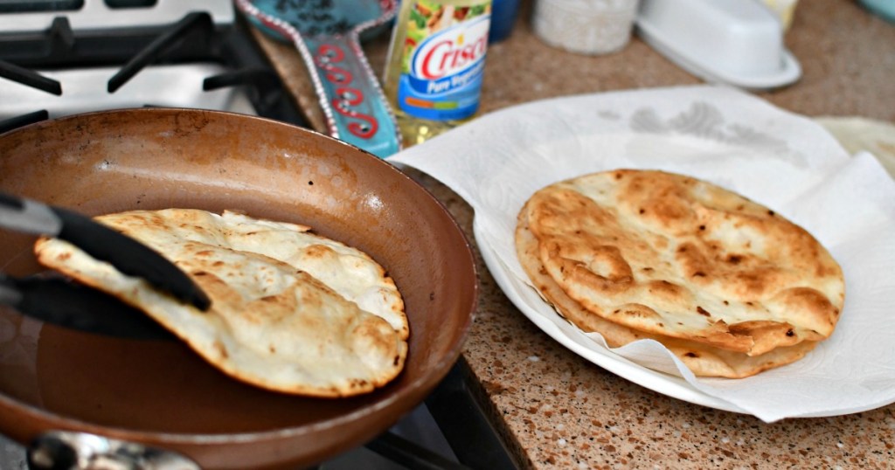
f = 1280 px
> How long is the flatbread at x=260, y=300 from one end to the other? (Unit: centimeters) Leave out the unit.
18.5
